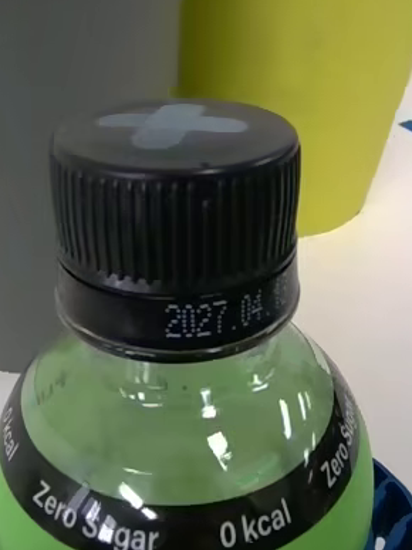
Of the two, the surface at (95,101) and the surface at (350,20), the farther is the surface at (350,20).
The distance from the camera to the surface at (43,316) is 11.4in.
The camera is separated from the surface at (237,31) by 12.2in.
